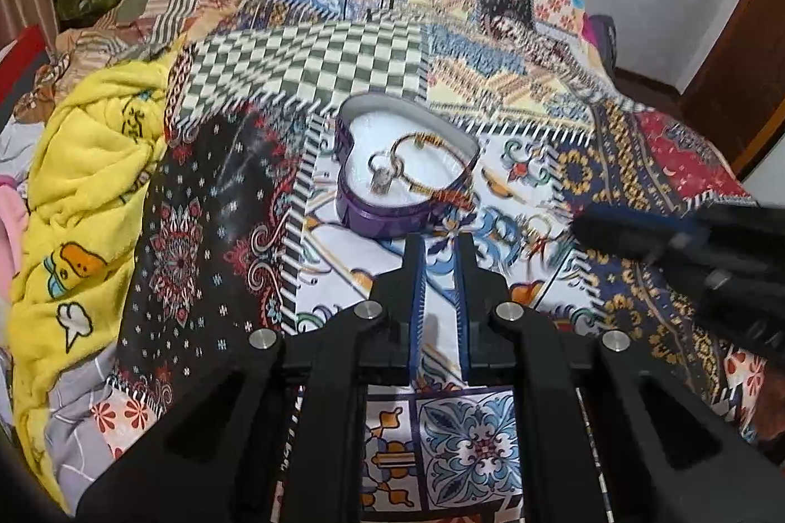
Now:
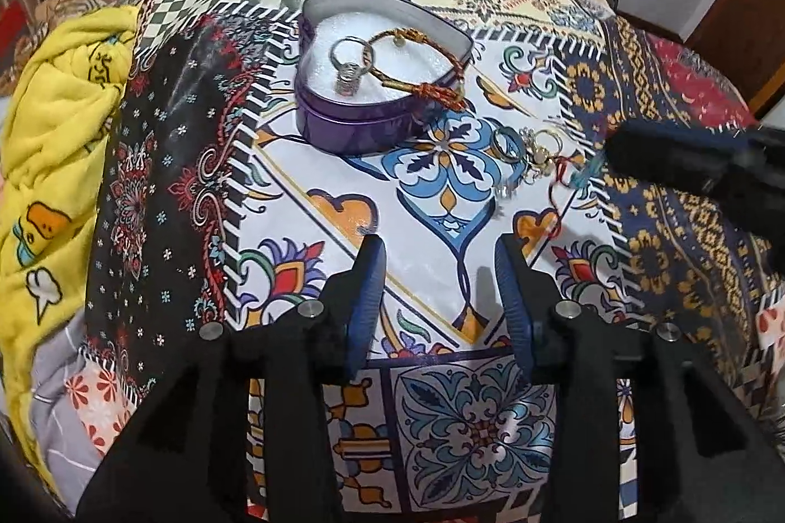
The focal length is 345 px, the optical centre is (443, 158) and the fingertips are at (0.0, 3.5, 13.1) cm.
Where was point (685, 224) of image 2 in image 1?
[659, 286]
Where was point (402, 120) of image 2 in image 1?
[424, 214]
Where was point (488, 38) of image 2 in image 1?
[492, 133]
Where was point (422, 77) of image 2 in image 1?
[440, 181]
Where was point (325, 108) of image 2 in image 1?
[364, 206]
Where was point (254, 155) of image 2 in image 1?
[304, 237]
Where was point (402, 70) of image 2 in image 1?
[423, 172]
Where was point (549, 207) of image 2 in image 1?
[538, 278]
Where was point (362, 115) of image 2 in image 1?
[393, 212]
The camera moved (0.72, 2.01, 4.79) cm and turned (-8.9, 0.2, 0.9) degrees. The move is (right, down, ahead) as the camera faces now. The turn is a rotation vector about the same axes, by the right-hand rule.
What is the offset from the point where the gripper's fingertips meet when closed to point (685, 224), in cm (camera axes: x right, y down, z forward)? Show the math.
Match in image 1: (659, 286)
Lens distortion: noticeable, but triangulation still works here
Without the rotation = (659, 286) rotated by (8.9, -0.2, -0.9) degrees = (650, 225)
Parallax in x = 650 - 685 = -35 px
Pixels from centre = 650 - 443 = 207 px
Depth = (focal length × move right - pixels from centre × move ahead) / parallax = (345 × 0.72 - 207 × 4.79) / (-35) = (248.4 - 991.53) / (-35) = -743.13 / (-35) = 21.2 cm
Right of the camera ≈ 18.5 cm
Down from the camera ≈ 5.1 cm
From the fingertips = (right, down, depth) - fingertips = (18.5, 5.1, 21.2) - (0.0, 3.5, 13.1) = (18.5, 1.6, 8.1) cm
Would the fingertips close on that exact spot? no
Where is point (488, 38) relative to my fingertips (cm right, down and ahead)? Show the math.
Match in image 1: (492, 133)
Lens distortion: too large to triangulate
Estimated depth ≈ 24.3 cm
Right of the camera ≈ 3.4 cm
Down from the camera ≈ -8.9 cm
From the fingertips = (right, down, depth) - fingertips = (3.4, -8.9, 24.3) - (0.0, 3.5, 13.1) = (3.4, -12.4, 11.2) cm
Would the fingertips close on that exact spot? no
